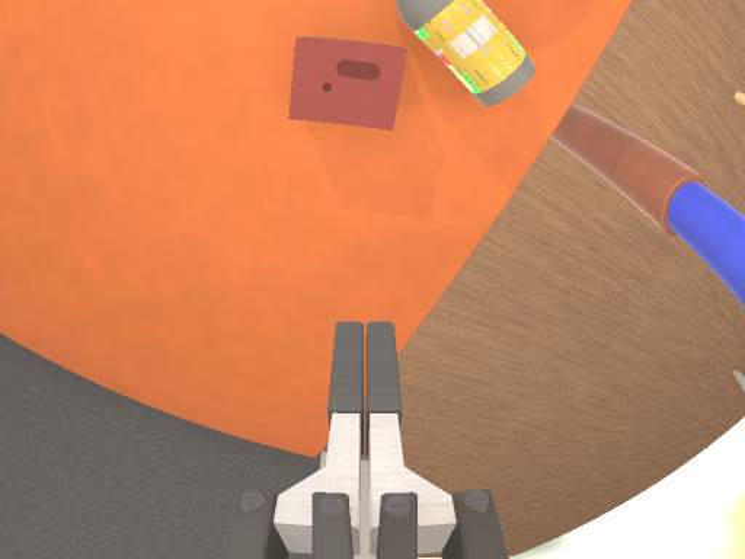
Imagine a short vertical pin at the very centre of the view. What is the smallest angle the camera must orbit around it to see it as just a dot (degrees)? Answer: 37°
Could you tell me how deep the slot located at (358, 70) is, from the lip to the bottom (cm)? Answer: 1.0 centimeters
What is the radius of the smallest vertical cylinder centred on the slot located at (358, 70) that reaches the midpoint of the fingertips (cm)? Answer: 6.1 centimeters
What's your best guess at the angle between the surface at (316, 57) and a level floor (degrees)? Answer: 0°
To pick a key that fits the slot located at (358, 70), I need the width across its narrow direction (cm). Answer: 1.4 centimeters
